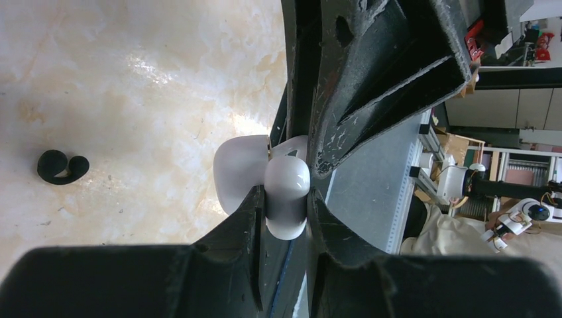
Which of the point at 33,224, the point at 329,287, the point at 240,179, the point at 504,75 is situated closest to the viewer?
the point at 329,287

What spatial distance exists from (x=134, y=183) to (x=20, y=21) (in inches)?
4.84

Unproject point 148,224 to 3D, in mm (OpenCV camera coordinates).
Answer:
(-117, 56, 241)

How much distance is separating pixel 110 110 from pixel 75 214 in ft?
0.26

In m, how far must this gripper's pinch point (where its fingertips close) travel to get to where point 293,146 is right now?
0.03

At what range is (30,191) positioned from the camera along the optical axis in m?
0.18

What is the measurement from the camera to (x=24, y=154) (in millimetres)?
175

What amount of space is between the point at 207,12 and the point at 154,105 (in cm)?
9.9

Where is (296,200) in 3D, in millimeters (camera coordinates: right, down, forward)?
(5, 19, 133)

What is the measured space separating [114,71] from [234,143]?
129 millimetres

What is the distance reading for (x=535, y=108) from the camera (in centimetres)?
367.8

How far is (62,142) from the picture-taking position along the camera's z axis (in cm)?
18.9

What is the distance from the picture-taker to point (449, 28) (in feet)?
0.30

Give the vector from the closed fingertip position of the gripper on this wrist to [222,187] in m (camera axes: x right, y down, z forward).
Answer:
(-0.033, -0.004, 0.000)

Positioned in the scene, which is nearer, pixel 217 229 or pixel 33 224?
pixel 217 229

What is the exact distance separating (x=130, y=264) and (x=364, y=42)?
95 mm

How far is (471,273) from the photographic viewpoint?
3.3cm

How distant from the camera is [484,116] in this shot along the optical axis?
410.4 cm

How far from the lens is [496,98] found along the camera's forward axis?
3.85m

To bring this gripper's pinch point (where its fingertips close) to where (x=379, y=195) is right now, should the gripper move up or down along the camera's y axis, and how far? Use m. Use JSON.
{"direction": "down", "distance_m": 0.060}

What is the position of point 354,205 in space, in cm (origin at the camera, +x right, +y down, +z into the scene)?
(12.8, 8.6, 53.4)

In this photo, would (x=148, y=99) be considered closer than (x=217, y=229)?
No

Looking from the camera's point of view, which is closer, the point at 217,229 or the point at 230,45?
the point at 217,229

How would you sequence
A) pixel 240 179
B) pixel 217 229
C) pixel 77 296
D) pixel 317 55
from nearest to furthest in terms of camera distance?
pixel 77 296 < pixel 217 229 < pixel 317 55 < pixel 240 179

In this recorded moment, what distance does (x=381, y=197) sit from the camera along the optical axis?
0.64 meters

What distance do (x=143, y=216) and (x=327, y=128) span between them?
188 millimetres

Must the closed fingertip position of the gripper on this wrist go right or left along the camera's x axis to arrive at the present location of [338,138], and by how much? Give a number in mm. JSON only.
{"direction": "right", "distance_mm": 24}
